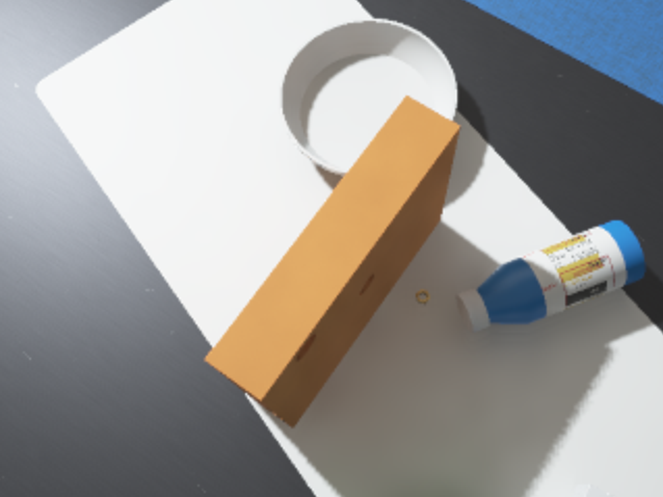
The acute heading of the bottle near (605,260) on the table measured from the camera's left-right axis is 21°.
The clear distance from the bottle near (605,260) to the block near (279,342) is 5 cm.
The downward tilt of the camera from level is 70°.
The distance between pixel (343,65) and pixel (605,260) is 27 cm.
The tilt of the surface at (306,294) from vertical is 90°.
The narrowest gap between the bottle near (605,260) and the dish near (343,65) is 10 cm.
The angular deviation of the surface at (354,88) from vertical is 90°.
